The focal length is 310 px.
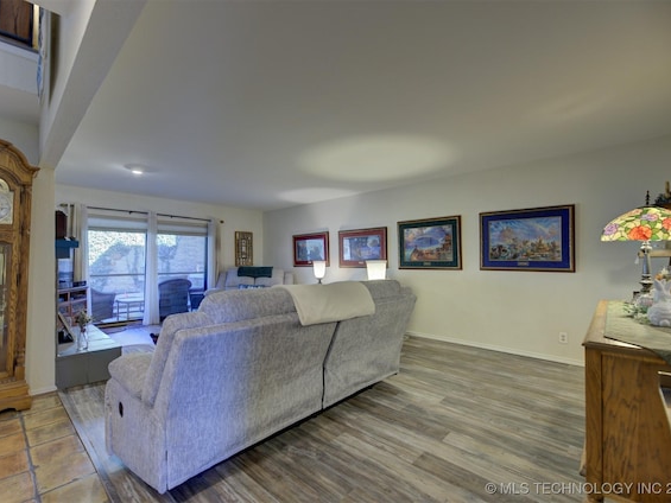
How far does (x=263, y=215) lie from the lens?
7285 millimetres

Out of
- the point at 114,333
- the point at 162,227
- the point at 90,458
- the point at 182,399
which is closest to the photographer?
the point at 182,399

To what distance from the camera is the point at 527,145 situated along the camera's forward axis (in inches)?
128

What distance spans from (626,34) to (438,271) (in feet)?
10.5

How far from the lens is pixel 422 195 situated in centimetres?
471

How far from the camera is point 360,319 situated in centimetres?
230

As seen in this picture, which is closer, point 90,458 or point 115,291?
point 90,458

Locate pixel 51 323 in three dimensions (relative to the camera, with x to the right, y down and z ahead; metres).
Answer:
(-2.53, 0.64, 2.65)

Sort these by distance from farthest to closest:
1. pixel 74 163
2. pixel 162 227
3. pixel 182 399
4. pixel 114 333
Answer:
pixel 162 227 → pixel 114 333 → pixel 74 163 → pixel 182 399

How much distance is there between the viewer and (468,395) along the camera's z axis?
2.76m

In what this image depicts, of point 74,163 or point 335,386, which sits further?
point 74,163

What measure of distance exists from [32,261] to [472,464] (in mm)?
3658

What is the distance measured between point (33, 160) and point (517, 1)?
3.64 m

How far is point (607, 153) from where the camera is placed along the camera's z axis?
3.39 metres

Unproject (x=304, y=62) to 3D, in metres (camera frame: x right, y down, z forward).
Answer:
(-0.19, -1.11, 1.83)

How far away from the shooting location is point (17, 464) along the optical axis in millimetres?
1711

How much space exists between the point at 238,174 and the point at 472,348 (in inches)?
151

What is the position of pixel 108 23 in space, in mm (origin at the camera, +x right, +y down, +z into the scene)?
(-829, -832, 1099)

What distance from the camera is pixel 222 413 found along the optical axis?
162cm

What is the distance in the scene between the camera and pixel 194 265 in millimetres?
6205

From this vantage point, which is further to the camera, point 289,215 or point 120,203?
point 289,215

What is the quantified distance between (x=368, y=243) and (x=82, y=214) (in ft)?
15.1

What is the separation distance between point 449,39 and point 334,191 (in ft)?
11.8
